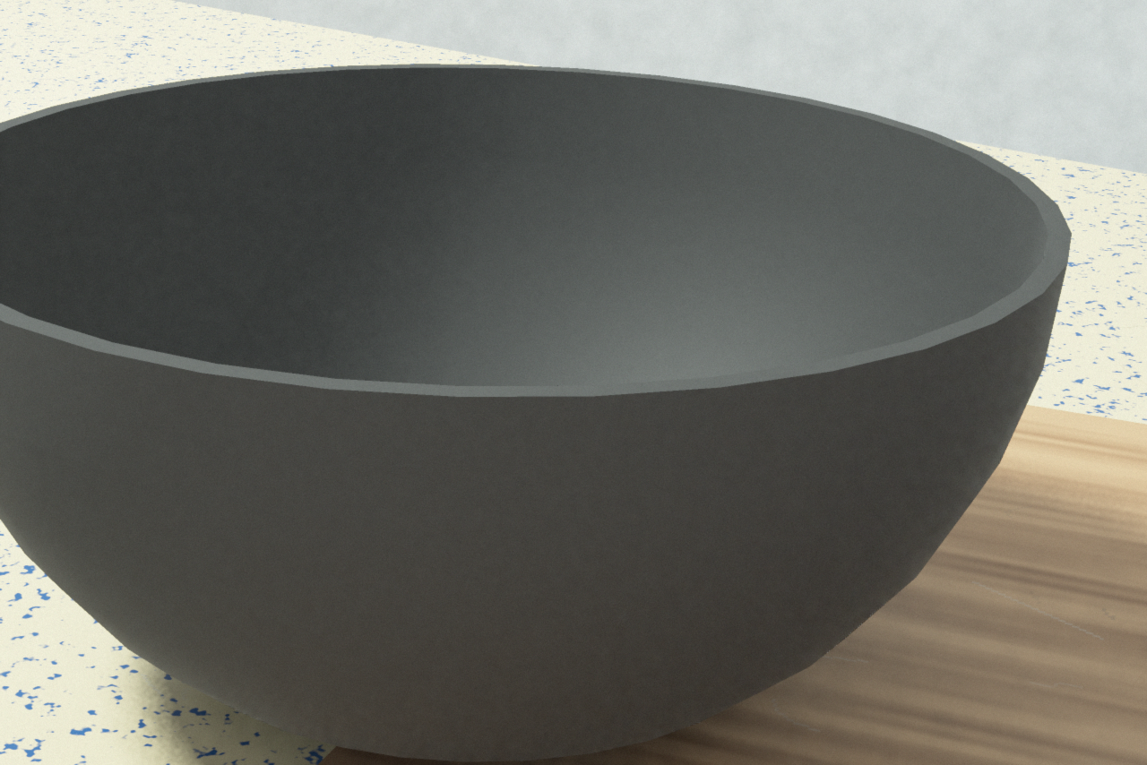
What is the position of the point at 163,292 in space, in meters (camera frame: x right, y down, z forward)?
(-0.066, -0.014, 0.335)

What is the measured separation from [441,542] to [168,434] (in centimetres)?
3.1

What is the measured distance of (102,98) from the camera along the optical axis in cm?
32.6

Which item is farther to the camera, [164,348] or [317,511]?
[164,348]

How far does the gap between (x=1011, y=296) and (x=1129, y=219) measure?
0.981 ft

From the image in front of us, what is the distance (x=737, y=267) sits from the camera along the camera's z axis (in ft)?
1.141

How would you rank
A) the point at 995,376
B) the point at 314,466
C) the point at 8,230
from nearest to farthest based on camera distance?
1. the point at 314,466
2. the point at 995,376
3. the point at 8,230

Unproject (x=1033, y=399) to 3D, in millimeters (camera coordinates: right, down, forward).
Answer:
(90, 3, 410)

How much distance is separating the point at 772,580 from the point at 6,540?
0.152m

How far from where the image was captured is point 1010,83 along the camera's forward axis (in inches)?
146.85

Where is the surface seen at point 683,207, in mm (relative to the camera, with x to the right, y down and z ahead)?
(18, -30, 352)

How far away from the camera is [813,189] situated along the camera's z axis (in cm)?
33.9

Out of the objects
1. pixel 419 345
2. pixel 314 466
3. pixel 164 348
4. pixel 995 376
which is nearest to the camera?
pixel 314 466

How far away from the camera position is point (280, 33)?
713mm

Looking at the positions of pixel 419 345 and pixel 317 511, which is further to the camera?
pixel 419 345

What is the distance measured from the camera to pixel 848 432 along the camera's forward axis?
0.747 ft

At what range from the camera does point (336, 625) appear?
0.755 ft

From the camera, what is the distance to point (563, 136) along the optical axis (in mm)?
357

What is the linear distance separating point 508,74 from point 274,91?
40 mm

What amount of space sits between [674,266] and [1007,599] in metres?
0.078

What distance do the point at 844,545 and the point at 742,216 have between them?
0.388ft

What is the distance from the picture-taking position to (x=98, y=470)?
22.8 centimetres
